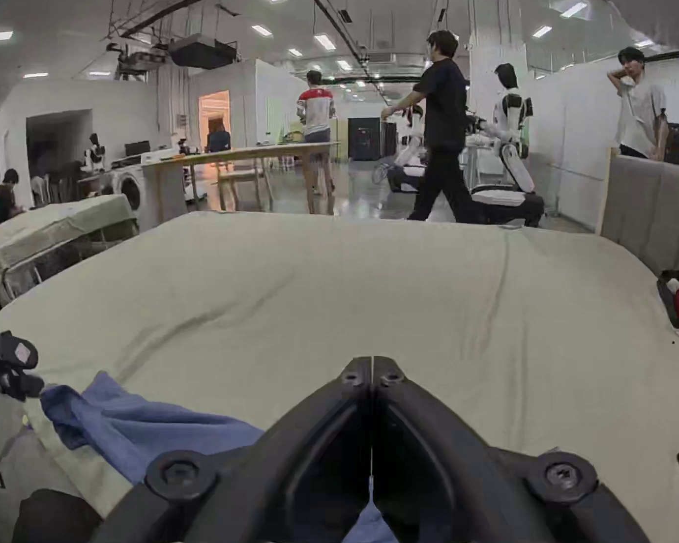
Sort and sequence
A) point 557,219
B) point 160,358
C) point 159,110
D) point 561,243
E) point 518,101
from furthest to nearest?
point 159,110
point 557,219
point 518,101
point 561,243
point 160,358

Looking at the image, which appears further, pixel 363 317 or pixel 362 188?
pixel 362 188

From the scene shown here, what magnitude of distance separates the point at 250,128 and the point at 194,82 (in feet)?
8.401

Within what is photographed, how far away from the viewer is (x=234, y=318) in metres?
0.520

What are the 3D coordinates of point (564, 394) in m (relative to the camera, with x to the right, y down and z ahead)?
(0.309, 0.187, 0.285)

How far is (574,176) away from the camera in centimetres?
212.2

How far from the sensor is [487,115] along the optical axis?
438.6cm

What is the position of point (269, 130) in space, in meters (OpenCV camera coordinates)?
(-1.959, -3.706, 6.721)

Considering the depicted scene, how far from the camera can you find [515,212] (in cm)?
203.8

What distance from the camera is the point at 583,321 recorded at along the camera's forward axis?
40.8 cm

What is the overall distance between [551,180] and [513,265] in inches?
116.99

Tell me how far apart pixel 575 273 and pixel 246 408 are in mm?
807

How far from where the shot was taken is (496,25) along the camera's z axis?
11.246ft

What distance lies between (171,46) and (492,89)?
726.7cm

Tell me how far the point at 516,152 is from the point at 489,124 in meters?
0.405

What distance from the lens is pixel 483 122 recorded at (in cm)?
182.4

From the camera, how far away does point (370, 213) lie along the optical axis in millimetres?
2915

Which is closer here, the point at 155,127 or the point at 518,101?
the point at 518,101

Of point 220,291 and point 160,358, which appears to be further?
point 220,291

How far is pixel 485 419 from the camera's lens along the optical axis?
0.290 metres

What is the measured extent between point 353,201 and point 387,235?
2.672m

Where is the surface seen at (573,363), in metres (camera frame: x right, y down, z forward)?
(0.367, 0.162, 0.329)

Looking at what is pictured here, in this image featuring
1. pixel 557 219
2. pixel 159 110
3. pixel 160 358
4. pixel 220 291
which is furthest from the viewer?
pixel 159 110
